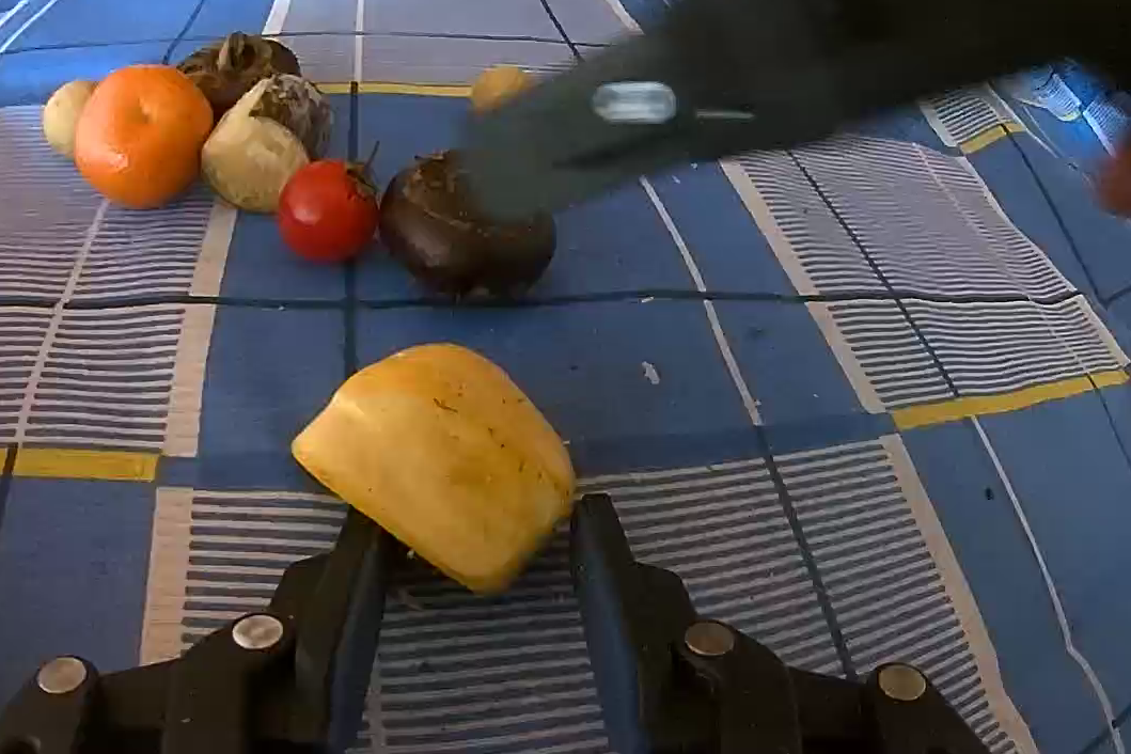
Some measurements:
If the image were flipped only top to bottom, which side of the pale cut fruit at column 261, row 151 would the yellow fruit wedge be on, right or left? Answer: Right.
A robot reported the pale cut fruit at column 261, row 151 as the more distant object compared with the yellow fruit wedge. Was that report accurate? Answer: Yes.
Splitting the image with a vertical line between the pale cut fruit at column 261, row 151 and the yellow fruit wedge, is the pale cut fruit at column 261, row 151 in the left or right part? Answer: Left.
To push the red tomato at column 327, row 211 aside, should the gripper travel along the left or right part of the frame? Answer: Left.
